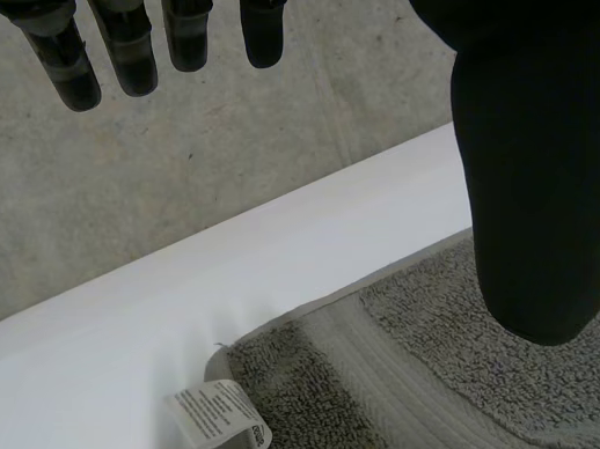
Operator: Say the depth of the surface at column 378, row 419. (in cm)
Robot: 28.1 centimetres
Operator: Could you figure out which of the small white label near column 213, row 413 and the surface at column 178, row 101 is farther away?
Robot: the surface at column 178, row 101
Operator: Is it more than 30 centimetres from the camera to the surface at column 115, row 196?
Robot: yes
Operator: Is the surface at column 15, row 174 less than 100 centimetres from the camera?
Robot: yes
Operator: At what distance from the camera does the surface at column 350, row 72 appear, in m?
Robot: 0.645 metres
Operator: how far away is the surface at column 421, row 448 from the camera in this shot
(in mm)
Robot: 259 millimetres
